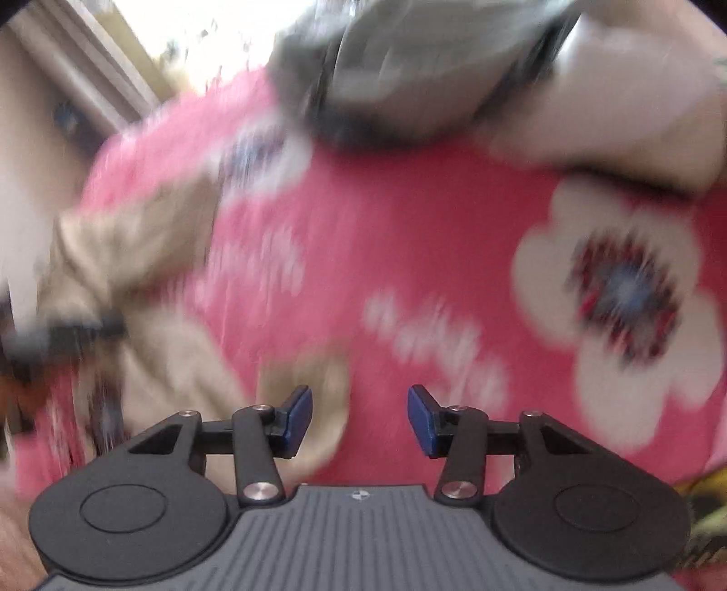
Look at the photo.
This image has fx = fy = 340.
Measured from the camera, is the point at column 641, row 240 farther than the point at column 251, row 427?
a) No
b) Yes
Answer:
b) Yes
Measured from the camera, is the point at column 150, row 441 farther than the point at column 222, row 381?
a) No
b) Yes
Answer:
a) No
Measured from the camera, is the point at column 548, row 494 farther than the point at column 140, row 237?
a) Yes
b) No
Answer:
b) No
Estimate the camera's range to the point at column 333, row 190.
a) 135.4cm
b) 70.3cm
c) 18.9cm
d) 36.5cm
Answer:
d) 36.5cm
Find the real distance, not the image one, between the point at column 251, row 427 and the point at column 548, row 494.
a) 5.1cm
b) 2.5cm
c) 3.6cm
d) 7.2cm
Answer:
d) 7.2cm
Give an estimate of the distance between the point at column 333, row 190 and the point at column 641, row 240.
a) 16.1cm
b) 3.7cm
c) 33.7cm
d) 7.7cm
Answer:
c) 33.7cm
